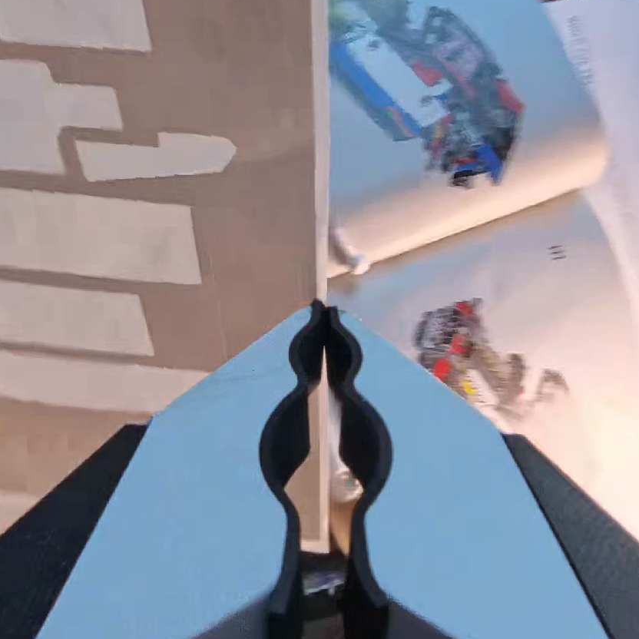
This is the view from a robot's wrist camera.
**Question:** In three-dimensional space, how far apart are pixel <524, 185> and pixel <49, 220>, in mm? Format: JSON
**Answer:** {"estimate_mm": 270}

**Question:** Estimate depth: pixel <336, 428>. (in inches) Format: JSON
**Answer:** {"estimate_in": 12.5}

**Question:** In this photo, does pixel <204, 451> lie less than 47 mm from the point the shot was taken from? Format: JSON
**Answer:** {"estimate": false}

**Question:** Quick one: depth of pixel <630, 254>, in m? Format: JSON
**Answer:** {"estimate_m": 0.404}

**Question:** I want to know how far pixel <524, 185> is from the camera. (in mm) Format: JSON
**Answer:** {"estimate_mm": 351}

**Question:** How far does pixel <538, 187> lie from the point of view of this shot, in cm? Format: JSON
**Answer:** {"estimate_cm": 35.6}

